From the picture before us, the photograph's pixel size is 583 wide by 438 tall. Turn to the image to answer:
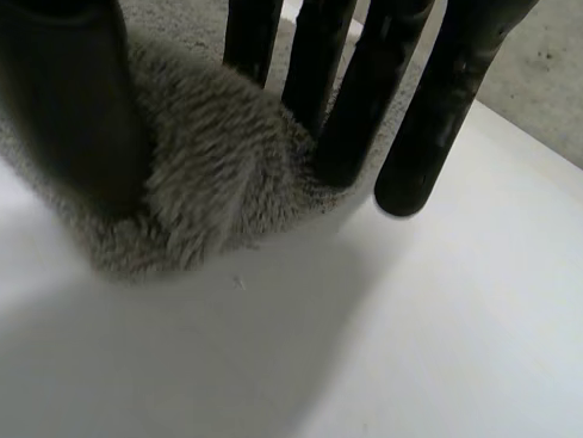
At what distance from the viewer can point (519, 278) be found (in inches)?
8.65

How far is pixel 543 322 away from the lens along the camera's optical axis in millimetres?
200

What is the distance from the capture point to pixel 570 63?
1.711ft

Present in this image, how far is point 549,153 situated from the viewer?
1.750 feet

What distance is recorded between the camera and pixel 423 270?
0.612 feet

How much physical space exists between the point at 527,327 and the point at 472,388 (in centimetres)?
5.3

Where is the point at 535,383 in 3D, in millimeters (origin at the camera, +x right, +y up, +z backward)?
(85, -57, -170)

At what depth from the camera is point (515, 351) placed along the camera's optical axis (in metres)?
0.18

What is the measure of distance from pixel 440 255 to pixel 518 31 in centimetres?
44.6

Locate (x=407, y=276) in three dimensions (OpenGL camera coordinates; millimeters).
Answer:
(43, -21, -179)

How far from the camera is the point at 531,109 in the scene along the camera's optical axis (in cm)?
55.2

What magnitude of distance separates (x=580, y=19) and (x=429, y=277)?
0.47 metres

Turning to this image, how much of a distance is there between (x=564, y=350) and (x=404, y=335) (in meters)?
0.08

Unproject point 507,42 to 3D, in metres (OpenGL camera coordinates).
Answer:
(0.243, 0.200, -0.543)

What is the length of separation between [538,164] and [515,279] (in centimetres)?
32.0

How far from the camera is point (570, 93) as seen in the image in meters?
0.53

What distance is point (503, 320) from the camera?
7.40 inches
